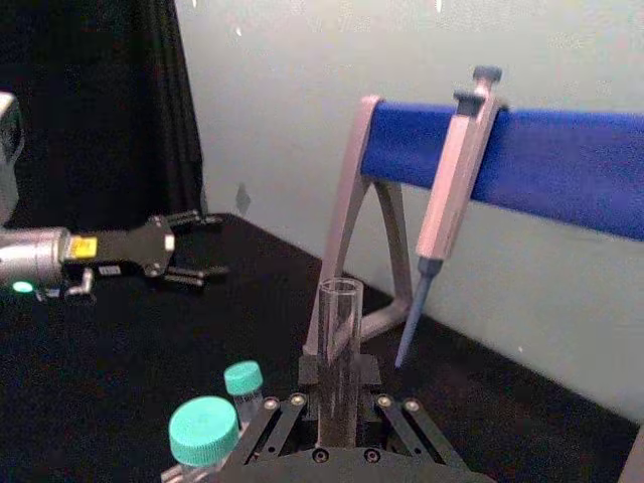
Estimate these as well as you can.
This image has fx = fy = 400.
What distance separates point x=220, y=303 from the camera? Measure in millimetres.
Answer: The camera is 556 millimetres from point x=220, y=303.
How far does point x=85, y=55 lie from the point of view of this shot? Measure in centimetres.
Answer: Its depth is about 83.6 centimetres.
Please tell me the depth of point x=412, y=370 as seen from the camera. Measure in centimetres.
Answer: Maybe 42.2 centimetres.
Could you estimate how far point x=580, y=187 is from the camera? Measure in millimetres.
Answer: 239 millimetres from the camera.
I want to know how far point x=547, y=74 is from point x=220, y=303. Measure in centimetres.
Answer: Around 46.4 centimetres.
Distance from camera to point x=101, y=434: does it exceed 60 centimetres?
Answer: no
